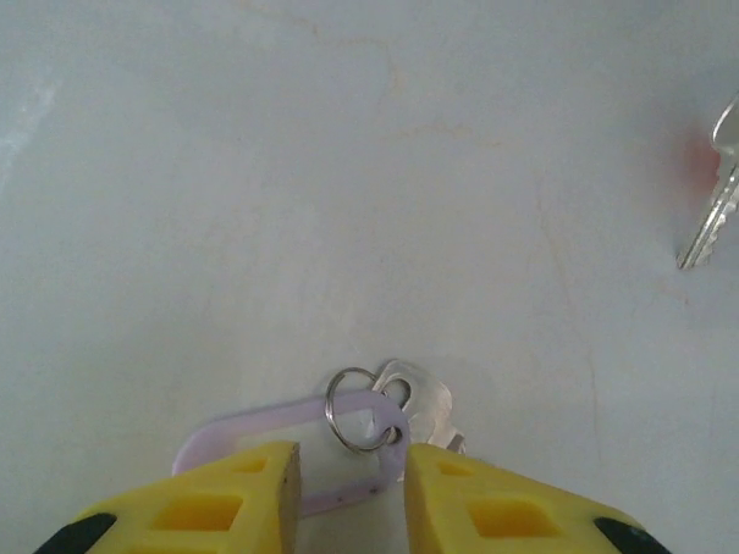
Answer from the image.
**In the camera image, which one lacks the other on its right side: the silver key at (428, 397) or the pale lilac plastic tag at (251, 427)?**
the silver key

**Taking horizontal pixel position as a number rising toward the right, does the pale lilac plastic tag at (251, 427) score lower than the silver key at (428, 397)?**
yes

